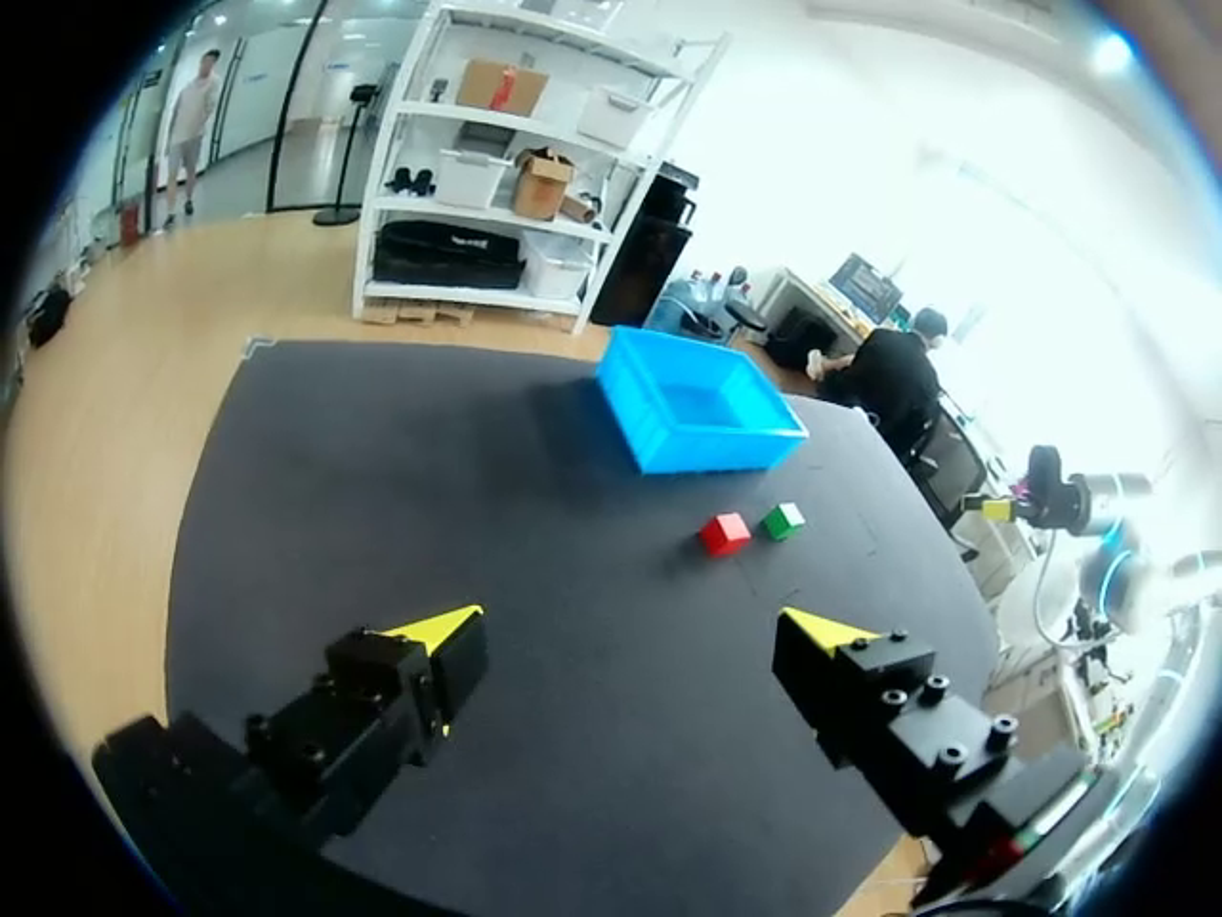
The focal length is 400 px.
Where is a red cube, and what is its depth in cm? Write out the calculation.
Location: (724, 533)
Edge pixels: (709, 551), (741, 518)
Size in pixels = √((741 - 709)² + (551 - 518)²) = 46 px
True size ≈ 4.4 cm
Depth = focal length × true size / size in pixels = 400 × 4.4 / 46 = 38.3 cm
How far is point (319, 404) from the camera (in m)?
0.284
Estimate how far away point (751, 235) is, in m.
2.240
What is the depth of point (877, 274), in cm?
238.9
